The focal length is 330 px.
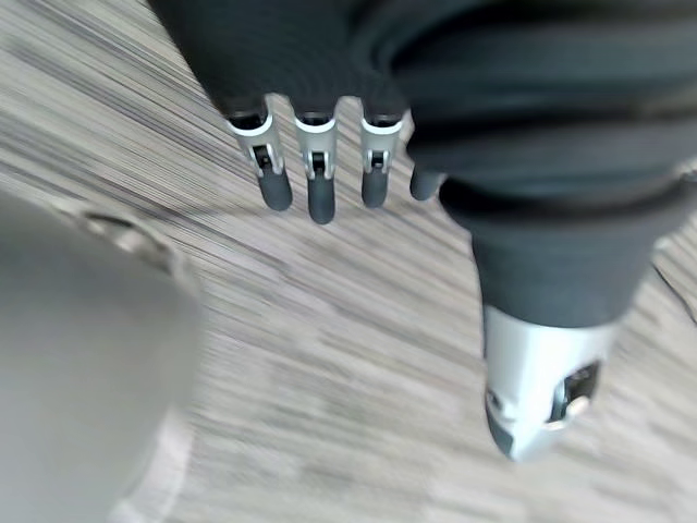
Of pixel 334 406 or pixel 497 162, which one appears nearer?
pixel 497 162

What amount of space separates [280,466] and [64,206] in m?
0.511

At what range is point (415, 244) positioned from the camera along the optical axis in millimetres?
691

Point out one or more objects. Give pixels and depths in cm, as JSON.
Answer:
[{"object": "grey striped carpet", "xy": [358, 359], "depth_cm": 62.7}]

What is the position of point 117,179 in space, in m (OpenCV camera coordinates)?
(-0.350, -0.131, 0.477)

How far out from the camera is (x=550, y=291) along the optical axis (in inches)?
3.88

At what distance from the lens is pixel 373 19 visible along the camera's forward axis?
0.060m

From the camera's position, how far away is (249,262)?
1.798ft

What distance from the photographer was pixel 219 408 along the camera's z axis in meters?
0.521

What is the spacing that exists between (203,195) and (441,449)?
67.6cm

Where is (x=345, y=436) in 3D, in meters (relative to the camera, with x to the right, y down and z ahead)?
(-0.024, 0.308, 0.610)

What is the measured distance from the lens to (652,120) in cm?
5.2

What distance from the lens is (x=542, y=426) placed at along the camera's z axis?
0.461 ft

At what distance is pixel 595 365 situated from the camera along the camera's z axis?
0.123m

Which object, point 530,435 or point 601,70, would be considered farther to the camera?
point 530,435

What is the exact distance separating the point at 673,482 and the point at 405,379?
1.136m

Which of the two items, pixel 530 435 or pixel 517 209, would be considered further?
pixel 530 435
